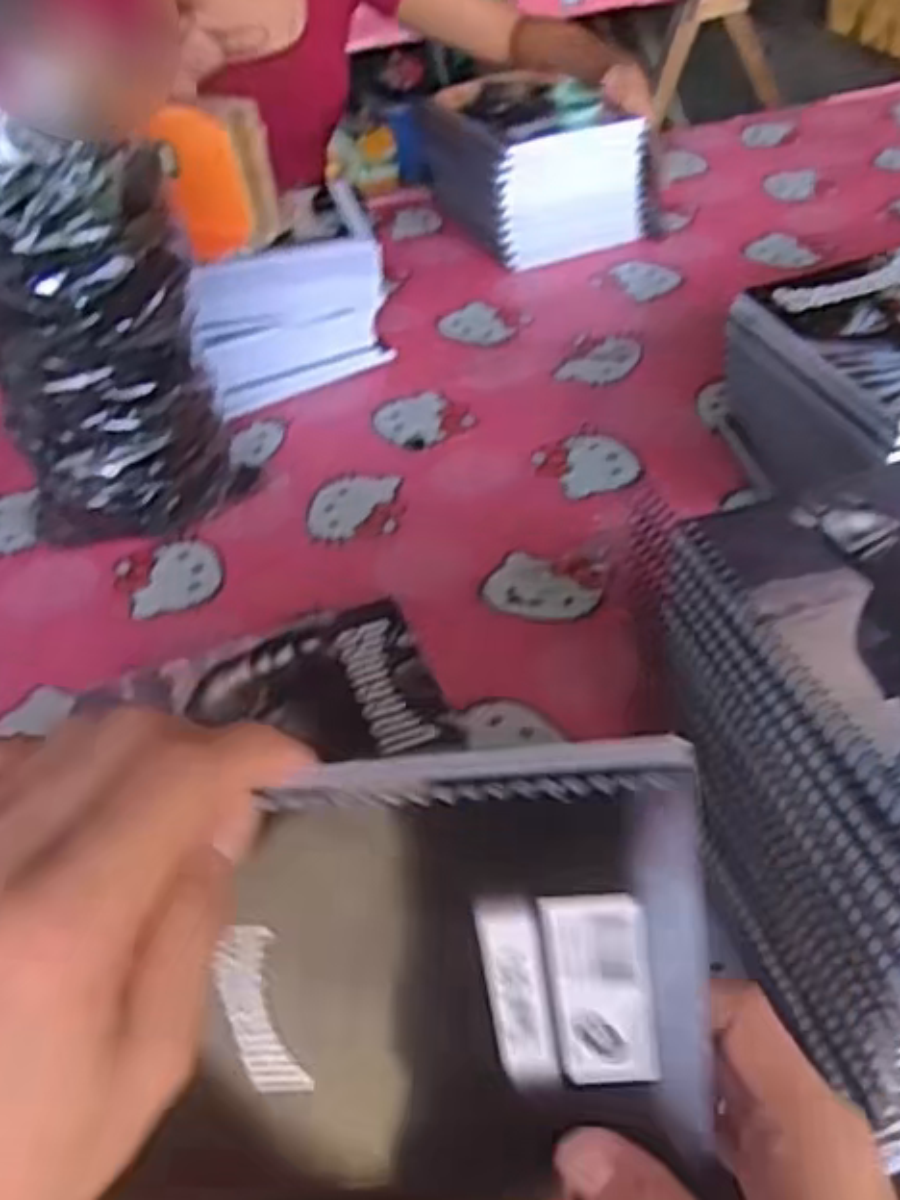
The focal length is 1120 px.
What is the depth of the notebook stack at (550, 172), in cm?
116.6
